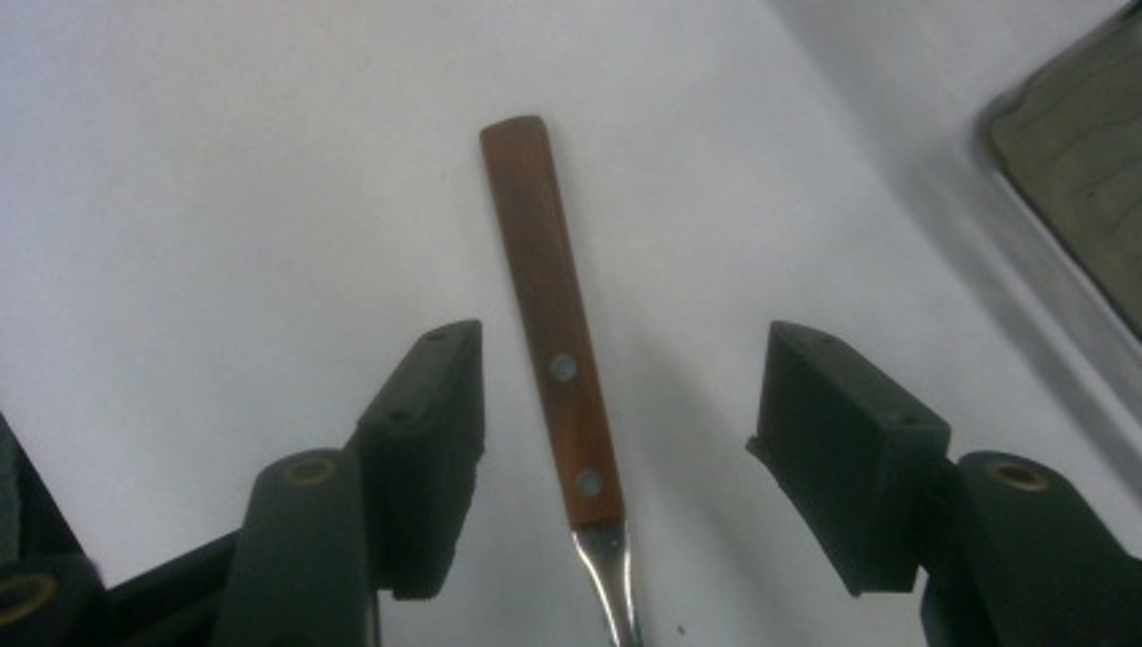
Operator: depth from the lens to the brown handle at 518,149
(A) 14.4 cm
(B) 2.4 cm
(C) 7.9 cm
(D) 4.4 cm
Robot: A
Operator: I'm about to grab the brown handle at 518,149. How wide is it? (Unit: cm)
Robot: 1.4 cm
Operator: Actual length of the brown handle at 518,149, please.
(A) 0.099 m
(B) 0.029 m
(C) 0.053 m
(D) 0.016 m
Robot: A
